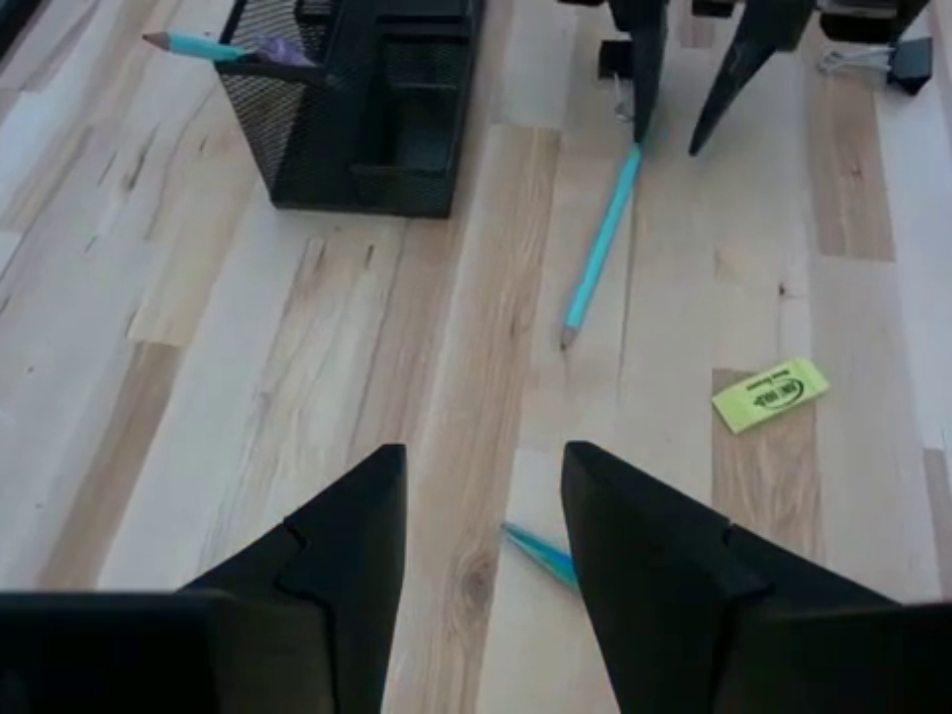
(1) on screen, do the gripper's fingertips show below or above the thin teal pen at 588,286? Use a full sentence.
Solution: The gripper's fingertips appear below the thin teal pen at 588,286 in the picture.
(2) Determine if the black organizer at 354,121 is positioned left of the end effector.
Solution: yes
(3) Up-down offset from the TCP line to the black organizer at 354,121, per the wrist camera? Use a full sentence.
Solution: The up/down move of the end effector in its own frame that lines it up with the black organizer at 354,121 is 6.0 cm up.
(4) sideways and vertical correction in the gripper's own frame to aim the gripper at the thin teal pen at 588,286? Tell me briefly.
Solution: Move the gripper 7.0 cm right and 2.1 cm down.
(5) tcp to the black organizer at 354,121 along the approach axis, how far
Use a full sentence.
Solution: The gripper's remaining advance to be level with the black organizer at 354,121 is 25.8 cm.
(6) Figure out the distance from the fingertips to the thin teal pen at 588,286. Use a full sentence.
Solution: Measured at the fingertips, my distance to the thin teal pen at 588,286 is 24.2 cm.
